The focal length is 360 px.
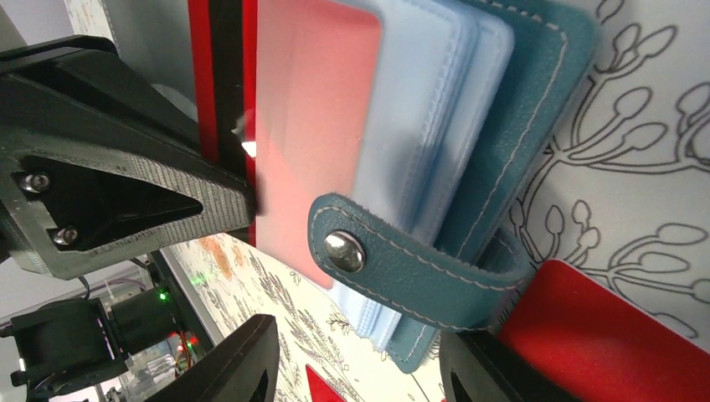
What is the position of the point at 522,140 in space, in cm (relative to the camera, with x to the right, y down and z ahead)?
(2.8, -1.1, 6.0)

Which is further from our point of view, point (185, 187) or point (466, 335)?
point (185, 187)

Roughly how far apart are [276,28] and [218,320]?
0.302 m

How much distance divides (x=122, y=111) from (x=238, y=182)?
0.045 meters

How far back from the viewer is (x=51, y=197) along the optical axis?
0.364ft

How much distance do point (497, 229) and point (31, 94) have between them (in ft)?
0.424

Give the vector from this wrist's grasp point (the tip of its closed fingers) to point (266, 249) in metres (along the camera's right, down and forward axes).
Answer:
(-0.033, -0.018, 0.029)

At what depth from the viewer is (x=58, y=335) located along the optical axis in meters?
0.338

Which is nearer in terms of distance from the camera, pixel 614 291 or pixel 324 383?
pixel 614 291

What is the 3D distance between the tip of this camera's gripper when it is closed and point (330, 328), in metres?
0.062

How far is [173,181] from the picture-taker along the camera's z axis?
0.108 metres

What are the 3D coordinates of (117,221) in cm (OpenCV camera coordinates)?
(-8.5, 0.6, 12.7)

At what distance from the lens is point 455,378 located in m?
0.086

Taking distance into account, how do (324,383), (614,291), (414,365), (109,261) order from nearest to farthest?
1. (614,291)
2. (414,365)
3. (109,261)
4. (324,383)

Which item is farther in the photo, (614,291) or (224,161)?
(224,161)

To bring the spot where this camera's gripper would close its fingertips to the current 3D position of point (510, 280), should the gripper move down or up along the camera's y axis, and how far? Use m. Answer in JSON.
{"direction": "up", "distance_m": 0.020}

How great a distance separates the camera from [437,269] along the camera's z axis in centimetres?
6.4

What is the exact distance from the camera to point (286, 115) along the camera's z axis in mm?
93

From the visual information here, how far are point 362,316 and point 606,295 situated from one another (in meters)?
0.057

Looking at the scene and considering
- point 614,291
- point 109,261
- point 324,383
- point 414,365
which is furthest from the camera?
point 324,383

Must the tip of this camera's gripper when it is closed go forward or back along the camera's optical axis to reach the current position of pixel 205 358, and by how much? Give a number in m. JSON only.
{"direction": "back", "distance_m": 0.027}

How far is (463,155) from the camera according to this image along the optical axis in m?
0.064

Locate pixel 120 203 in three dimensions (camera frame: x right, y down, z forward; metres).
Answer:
(-0.085, 0.000, 0.129)

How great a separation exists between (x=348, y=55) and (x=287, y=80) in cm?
2.0

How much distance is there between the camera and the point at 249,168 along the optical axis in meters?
0.111

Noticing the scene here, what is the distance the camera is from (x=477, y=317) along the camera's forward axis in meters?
0.068

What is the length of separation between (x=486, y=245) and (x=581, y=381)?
0.033 meters
